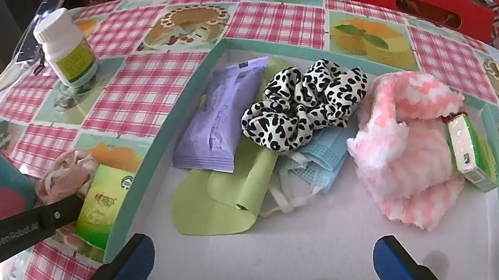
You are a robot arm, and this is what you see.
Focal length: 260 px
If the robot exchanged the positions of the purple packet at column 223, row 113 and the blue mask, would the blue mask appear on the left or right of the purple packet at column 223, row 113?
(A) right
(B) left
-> B
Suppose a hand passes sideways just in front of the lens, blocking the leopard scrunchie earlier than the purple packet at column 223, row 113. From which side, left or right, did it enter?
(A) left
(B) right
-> B
